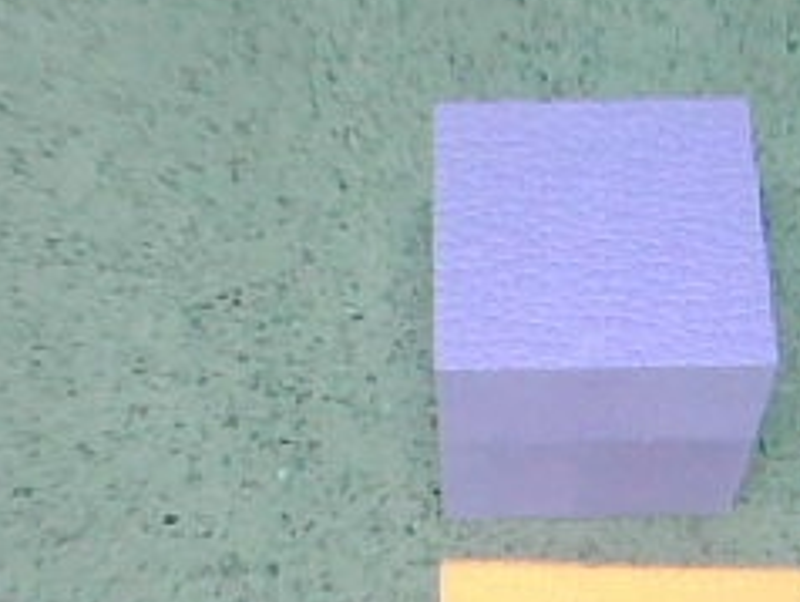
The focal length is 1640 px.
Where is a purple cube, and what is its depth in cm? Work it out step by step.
Pixel: (603, 260)
Opposite edges: (602, 104), (609, 514)
Size in pixels = √((609 − 602)² + (514 − 104)²) = 410 px
Actual size ≈ 8.0 cm
Depth = focal length × actual size ÷ size in pixels = 1640 × 8.0 ÷ 410 = 32.0 cm
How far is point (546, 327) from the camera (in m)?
0.29
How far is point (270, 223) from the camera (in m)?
0.37
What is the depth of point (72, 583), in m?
0.33
